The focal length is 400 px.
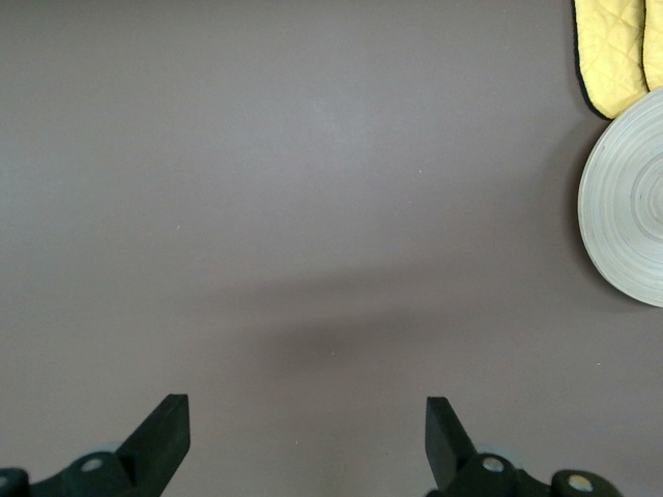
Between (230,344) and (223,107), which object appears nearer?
(223,107)

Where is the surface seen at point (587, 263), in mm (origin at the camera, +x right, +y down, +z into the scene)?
(355, 15, 559)

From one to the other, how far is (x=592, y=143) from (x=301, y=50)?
0.406 m

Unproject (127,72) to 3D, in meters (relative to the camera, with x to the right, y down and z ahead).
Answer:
(-0.270, -0.235, 0.519)

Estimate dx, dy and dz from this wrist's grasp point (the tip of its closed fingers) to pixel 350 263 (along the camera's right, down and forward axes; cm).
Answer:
(3.2, -4.8, 39.1)

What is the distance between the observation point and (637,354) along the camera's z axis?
1.896 feet

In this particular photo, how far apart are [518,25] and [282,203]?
382mm

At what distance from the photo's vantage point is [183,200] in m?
0.541

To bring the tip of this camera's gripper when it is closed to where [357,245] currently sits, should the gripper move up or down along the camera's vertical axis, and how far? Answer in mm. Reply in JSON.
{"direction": "up", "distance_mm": 72}

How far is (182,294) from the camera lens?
1.836ft

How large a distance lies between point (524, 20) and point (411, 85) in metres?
0.165

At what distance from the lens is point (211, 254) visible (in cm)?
55.1

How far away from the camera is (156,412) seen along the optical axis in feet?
0.438

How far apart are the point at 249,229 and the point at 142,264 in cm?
15.8

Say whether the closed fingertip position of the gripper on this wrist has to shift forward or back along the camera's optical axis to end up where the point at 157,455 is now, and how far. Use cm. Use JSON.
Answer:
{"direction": "back", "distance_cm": 4.0}

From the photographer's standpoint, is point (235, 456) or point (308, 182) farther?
point (235, 456)

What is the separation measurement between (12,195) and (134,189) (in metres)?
0.167

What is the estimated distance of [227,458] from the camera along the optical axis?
0.599m

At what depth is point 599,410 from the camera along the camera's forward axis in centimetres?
59.0

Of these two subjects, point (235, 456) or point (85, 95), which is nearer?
point (85, 95)

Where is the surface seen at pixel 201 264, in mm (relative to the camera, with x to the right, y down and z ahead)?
(-184, 16, 553)

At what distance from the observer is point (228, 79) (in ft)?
1.706

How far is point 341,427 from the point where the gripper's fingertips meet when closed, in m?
0.471

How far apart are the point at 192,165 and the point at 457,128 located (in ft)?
1.169

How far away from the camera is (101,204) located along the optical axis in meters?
0.543
